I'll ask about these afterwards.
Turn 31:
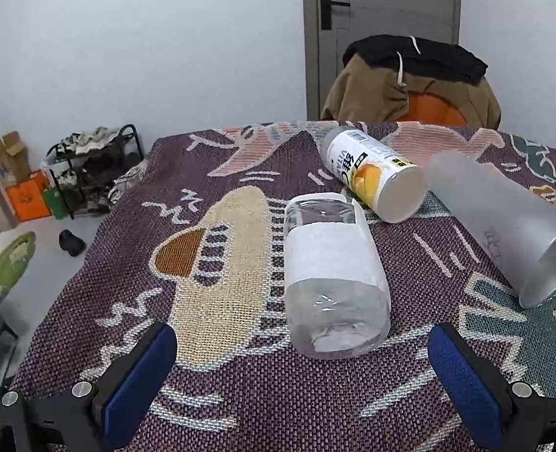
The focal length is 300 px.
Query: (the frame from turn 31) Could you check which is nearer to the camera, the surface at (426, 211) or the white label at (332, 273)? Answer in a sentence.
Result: The white label at (332, 273) is the nearer one.
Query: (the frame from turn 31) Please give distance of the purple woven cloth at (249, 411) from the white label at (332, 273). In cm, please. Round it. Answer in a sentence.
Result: It's about 10 cm.
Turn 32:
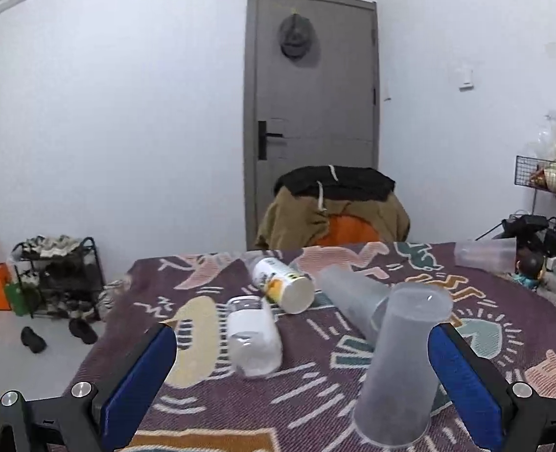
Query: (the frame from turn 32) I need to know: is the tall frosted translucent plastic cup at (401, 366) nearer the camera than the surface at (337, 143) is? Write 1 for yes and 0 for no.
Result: 1
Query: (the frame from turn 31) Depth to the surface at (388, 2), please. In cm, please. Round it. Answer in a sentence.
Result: The surface at (388, 2) sits about 118 cm away.
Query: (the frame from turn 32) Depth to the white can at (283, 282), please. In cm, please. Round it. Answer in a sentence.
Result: It's about 45 cm away.
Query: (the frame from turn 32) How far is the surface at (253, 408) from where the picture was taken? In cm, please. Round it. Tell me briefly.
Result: Maybe 28 cm.
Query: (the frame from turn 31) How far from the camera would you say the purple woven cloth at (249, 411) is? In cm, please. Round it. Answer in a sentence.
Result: Its depth is about 15 cm.
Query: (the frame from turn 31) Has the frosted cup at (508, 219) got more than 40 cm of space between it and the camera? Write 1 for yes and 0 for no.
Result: 0
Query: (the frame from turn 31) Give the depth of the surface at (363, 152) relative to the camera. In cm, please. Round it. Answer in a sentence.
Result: It's 28 cm away.
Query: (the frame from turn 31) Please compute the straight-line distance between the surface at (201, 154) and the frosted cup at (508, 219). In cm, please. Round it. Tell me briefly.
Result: About 38 cm, straight-line.
